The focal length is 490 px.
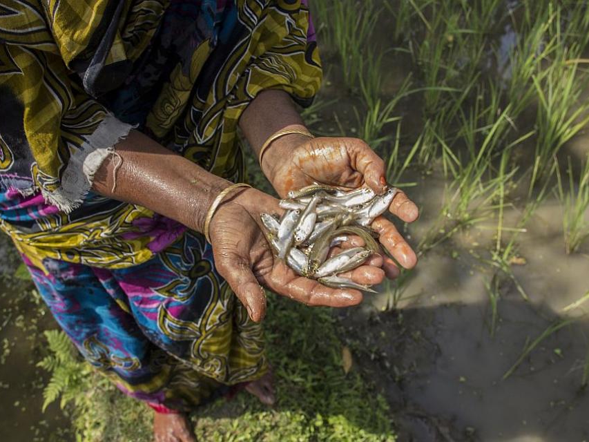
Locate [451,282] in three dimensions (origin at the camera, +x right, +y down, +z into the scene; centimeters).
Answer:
(77, 30, 243)

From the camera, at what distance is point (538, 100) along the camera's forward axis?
9.59 ft

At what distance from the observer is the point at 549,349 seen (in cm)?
221

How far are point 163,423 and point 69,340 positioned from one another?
2.04ft

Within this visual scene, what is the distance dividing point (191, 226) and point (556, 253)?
200 centimetres

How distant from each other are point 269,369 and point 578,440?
4.22 feet

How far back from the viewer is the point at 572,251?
2.43 m

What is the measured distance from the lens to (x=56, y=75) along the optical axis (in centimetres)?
100

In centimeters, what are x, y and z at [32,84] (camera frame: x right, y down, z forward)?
(-51, -26, 94)

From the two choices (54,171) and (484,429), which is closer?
(54,171)

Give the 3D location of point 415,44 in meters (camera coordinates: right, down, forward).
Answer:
(0.80, -1.17, 3.27)

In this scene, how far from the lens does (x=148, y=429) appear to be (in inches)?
83.3

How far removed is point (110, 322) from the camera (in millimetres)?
1570

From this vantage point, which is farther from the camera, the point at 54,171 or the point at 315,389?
the point at 315,389

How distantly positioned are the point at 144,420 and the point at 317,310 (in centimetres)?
91

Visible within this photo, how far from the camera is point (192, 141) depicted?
4.29ft

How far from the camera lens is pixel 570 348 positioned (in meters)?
2.21

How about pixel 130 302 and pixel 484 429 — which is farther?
pixel 484 429

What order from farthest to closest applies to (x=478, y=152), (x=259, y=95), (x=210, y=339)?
1. (x=478, y=152)
2. (x=210, y=339)
3. (x=259, y=95)

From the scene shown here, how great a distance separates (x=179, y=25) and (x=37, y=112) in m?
0.39

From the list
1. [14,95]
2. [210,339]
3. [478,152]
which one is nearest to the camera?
[14,95]

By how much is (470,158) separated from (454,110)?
0.32 metres

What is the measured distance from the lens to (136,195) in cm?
113
